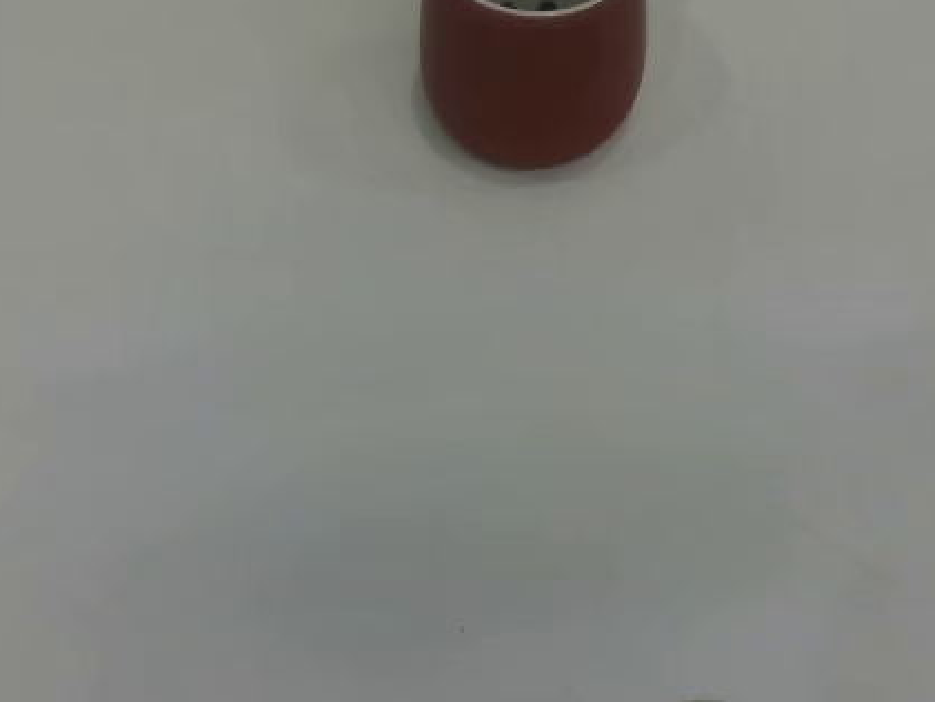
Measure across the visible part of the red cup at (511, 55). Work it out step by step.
Physical span ≈ 8.9 cm
Endpoints: (420, 55), (645, 55)
Span in pixels = 645 − 420 = 225 px
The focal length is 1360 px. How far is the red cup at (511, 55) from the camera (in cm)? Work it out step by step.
Depth = focal length × physical span / span in pixels = 1360 × 8.9 / 225 = 53.8 cm
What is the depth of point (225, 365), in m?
0.519
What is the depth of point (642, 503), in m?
0.495
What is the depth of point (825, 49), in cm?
57.5
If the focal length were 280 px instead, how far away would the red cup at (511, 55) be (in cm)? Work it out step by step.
Depth = focal length × physical span / span in pixels = 280 × 8.9 / 225 = 11.1 cm
